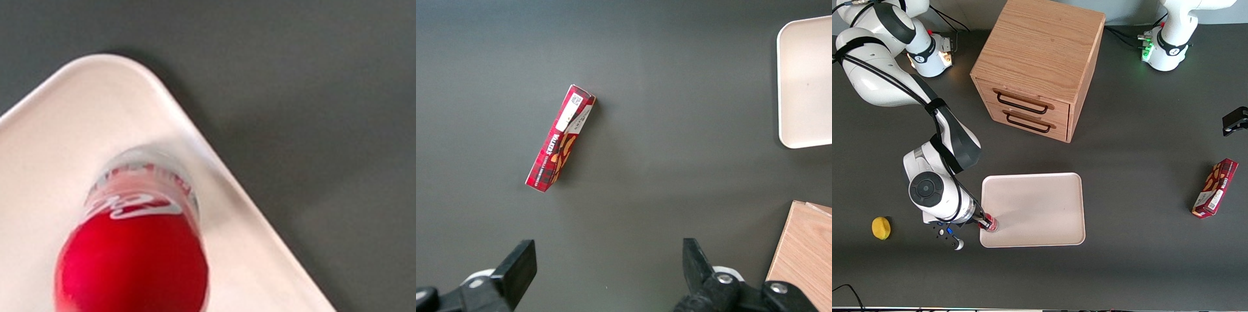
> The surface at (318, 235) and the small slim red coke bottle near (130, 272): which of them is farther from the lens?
The surface at (318, 235) is more distant.
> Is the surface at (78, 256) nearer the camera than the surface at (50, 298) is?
Yes
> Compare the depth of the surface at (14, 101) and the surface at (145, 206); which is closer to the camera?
The surface at (145, 206) is nearer.
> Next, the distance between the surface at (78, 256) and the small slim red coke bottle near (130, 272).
Roughly 2.1 cm.
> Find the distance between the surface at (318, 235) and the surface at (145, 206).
That's roughly 14.2 cm.
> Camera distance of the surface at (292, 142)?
About 30.1 cm from the camera.
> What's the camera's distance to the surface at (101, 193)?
Depth: 22.2 cm.
